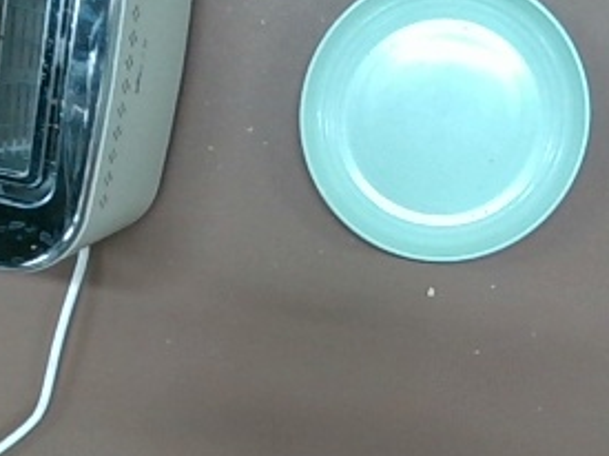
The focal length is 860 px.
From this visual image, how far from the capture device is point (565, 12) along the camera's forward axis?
0.60m

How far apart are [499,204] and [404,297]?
0.10m

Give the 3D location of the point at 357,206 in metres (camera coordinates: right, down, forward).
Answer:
(0.038, -0.014, 0.614)

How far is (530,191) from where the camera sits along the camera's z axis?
603 millimetres

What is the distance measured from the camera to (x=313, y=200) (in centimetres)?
63.1

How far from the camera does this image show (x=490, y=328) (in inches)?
24.94

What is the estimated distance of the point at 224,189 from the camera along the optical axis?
2.082 ft

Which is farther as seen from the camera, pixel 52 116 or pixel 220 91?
pixel 220 91

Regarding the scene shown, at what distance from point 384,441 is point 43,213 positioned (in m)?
0.33

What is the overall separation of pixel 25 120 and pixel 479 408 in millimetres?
384

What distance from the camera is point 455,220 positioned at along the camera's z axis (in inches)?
24.22

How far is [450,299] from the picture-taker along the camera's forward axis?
63.3cm

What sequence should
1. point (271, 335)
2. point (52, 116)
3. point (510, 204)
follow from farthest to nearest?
point (271, 335), point (510, 204), point (52, 116)

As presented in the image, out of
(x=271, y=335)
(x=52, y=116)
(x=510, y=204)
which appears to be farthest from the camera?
(x=271, y=335)

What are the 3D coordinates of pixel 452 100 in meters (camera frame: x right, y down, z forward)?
(0.105, -0.089, 0.605)

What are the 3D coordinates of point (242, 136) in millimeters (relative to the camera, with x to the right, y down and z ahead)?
(-44, -66, 628)

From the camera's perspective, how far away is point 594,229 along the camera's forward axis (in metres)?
0.62

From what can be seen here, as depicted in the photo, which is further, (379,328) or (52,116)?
(379,328)

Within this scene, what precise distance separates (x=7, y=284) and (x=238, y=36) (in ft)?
0.84

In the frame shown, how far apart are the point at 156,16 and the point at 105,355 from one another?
0.892 feet

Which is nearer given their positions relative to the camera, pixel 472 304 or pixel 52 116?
pixel 52 116

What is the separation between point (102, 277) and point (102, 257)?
1.5cm

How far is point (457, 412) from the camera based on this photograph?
645mm
